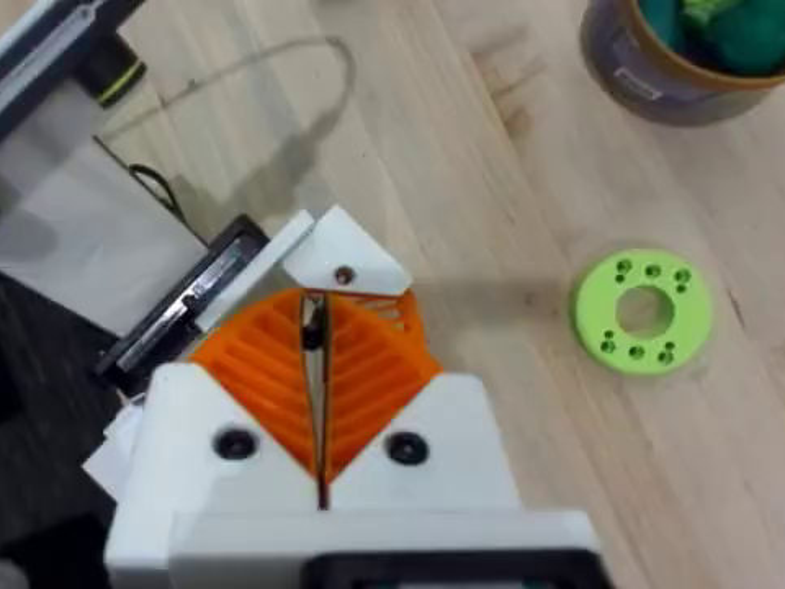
the lime-green disc at pixel (643, 311) width estimate: 8.9 cm
